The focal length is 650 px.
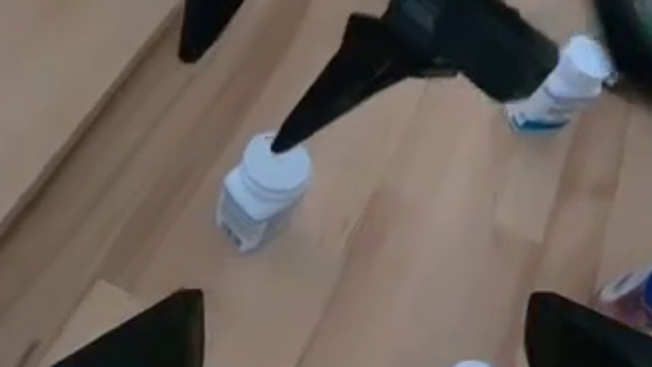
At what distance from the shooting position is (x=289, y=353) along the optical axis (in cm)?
41.3

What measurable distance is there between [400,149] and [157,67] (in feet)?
0.638

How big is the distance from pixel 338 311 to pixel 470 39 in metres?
0.268

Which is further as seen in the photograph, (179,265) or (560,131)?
(560,131)

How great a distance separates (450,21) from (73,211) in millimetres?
300

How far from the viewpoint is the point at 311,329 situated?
1.393 feet

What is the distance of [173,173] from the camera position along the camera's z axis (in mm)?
448

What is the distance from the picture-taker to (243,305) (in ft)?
1.377

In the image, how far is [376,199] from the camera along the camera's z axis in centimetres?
48.5

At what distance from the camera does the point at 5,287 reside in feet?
1.254

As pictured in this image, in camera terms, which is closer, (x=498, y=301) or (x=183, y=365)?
(x=183, y=365)

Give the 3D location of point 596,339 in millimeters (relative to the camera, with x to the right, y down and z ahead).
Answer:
(36, 21, 86)

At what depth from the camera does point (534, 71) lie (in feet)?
0.662

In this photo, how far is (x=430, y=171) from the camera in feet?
1.677

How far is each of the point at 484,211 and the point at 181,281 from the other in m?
0.239

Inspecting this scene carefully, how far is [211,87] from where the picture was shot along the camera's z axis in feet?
1.606

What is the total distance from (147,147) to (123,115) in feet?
0.098

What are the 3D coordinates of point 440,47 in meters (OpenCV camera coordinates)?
(0.036, -0.043, 0.209)

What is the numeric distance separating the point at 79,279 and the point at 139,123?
12.1 cm

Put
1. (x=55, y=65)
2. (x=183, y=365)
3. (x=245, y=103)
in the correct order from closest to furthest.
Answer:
(x=183, y=365) → (x=55, y=65) → (x=245, y=103)

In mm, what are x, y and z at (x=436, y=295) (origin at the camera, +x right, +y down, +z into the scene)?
(78, 81, 462)

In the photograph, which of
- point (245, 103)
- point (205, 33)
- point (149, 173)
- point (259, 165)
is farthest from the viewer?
point (245, 103)
